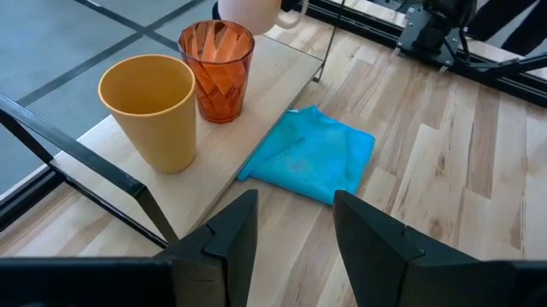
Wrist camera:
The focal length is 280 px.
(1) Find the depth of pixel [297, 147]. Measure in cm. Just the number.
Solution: 42.2
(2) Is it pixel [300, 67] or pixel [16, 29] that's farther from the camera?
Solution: pixel [16, 29]
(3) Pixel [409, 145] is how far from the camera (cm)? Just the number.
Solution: 47.3
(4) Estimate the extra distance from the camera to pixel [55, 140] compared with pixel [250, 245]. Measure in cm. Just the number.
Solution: 11.1
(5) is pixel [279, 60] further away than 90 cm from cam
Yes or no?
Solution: No.
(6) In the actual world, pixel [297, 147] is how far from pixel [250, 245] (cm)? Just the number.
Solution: 34.0
